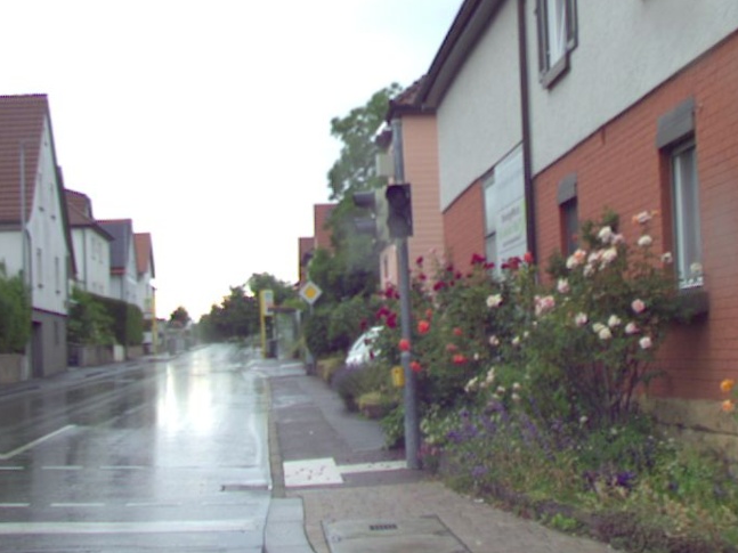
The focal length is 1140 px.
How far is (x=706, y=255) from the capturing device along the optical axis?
361 inches

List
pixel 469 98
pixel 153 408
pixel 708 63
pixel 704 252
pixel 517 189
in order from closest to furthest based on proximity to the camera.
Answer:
pixel 708 63
pixel 704 252
pixel 517 189
pixel 469 98
pixel 153 408

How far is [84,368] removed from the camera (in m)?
52.3

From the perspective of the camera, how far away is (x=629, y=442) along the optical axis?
876cm

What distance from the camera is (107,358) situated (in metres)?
60.5

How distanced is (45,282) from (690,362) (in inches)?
1441

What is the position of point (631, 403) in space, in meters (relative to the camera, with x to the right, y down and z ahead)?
(2.11, 1.00, 9.31)

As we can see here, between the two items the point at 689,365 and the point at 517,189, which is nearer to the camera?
the point at 689,365

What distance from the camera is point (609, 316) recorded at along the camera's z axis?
9428mm

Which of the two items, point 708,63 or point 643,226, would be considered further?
point 643,226

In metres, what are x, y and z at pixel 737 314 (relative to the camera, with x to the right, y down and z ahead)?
(2.72, 0.28, 8.63)

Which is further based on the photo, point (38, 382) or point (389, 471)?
point (38, 382)

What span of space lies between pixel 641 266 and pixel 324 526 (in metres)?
29.1

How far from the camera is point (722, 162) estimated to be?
886 cm

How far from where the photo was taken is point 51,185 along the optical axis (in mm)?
45508

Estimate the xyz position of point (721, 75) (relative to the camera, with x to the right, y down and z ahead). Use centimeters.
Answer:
(264, -146, 879)

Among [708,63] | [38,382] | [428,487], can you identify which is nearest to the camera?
[708,63]

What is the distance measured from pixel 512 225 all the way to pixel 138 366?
5349cm

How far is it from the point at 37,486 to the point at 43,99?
14.5 m

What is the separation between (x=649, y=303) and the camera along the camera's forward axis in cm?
905

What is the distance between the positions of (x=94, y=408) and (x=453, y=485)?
47.9 m

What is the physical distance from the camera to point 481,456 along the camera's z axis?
1001 centimetres

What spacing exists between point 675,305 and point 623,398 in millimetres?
837
